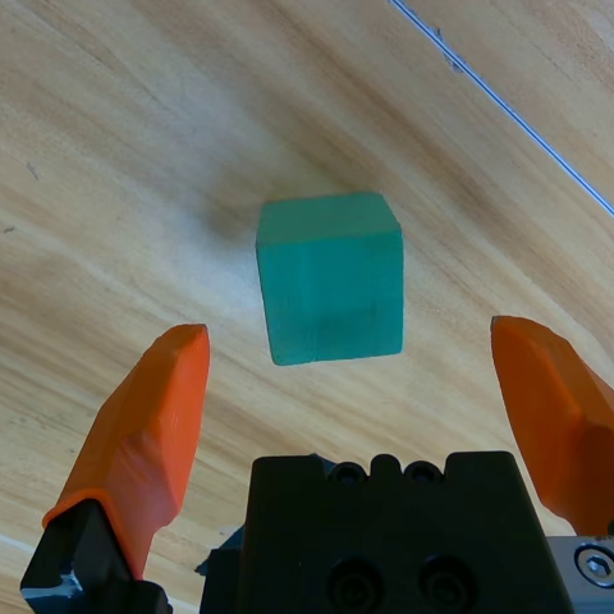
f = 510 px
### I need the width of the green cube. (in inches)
1.6 inches

